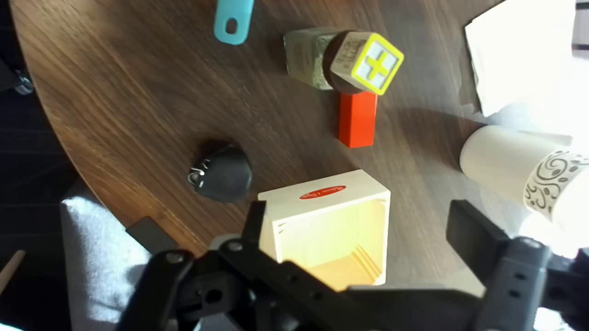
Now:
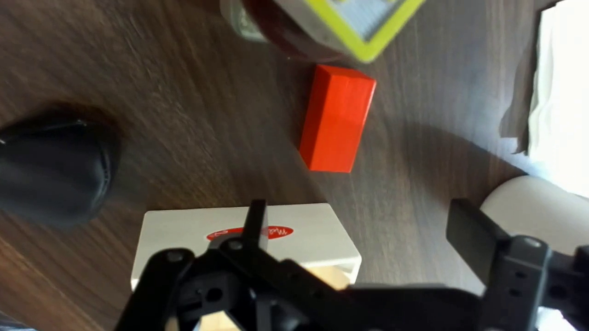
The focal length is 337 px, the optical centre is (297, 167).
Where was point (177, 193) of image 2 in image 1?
[273, 179]
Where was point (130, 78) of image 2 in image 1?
[245, 118]
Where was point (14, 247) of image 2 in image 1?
[190, 228]
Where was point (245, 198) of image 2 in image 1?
[312, 175]
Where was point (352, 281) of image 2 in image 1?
[387, 208]
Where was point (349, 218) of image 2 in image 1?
[375, 177]
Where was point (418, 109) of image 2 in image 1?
[404, 99]
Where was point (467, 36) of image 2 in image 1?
[423, 51]
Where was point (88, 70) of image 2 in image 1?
[225, 118]
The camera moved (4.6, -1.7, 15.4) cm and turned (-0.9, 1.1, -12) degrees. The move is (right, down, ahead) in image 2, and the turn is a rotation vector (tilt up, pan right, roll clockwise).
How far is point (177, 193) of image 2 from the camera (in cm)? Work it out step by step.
In image 1: (273, 179)
Lens distortion: small
With the camera's turn undone = (273, 179) rotated by (0.9, -1.1, 12) degrees = (265, 168)
Disparity in x = 265 - 177 = 88 px
Pixels from centre = 265 - 297 = -32 px
Depth = (focal length · move right - pixels from centre · move ahead) / disparity = (337 · 4.6 - (-32) · 15.4) / 88 = (1550.2 - (-492.8)) / 88 = 2043 / 88 = 23.2 cm
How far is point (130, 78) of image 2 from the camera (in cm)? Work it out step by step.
In image 1: (245, 118)
Lens distortion: small
With the camera's turn undone = (245, 118) rotated by (0.9, -1.1, 12) degrees = (250, 102)
Disparity in x = 250 - 130 = 120 px
Pixels from centre = 250 - 297 = -47 px
Depth = (focal length · move right - pixels from centre · move ahead) / disparity = (337 · 4.6 - (-47) · 15.4) / 120 = (1550.2 - (-723.8)) / 120 = 2274 / 120 = 18.9 cm
